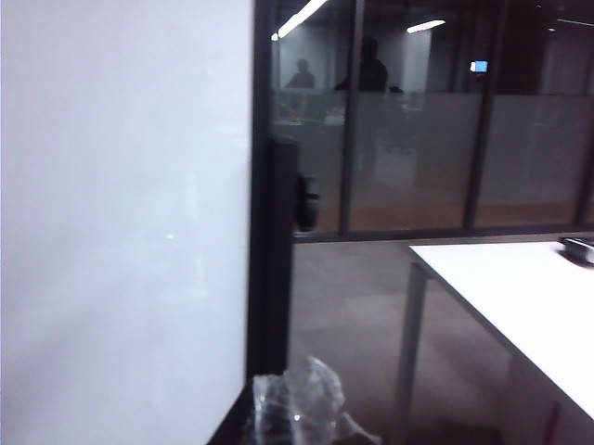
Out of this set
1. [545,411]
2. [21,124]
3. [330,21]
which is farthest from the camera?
[330,21]

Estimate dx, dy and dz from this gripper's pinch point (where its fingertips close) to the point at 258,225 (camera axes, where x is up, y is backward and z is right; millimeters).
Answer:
(33, -250, -27)

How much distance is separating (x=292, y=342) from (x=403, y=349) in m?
0.826

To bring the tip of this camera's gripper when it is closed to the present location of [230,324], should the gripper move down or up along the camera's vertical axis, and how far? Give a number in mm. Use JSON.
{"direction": "down", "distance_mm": 54}

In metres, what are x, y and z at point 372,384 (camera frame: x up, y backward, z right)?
(-0.683, -1.772, 0.294)

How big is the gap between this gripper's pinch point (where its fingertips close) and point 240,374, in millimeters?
317

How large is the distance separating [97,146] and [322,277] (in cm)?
248.9

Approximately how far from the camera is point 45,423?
358 millimetres

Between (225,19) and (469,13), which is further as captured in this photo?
(469,13)

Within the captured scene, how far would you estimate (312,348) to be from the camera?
1998 mm

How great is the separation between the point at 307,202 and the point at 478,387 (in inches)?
68.86

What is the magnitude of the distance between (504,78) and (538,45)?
33.5 centimetres

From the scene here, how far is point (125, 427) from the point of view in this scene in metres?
0.378

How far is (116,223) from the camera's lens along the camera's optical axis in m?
0.323

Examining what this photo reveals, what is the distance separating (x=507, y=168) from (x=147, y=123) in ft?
11.850

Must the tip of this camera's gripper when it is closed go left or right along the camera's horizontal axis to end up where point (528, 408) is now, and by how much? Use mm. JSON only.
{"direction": "right", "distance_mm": 679}

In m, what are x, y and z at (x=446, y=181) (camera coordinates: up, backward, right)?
(0.320, -3.390, 1.159)

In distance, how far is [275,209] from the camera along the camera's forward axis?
334 mm

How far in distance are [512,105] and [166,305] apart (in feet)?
11.625

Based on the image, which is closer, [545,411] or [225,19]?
[225,19]

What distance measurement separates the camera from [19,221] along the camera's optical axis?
1.004 feet

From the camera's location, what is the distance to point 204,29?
30.0cm

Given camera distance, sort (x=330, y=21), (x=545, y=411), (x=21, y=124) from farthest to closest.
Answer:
(x=330, y=21) > (x=545, y=411) > (x=21, y=124)

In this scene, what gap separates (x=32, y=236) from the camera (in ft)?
1.021

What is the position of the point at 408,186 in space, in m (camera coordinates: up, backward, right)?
(0.274, -3.354, 0.846)

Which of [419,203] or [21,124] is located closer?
[21,124]

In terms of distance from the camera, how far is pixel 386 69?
3.046 meters
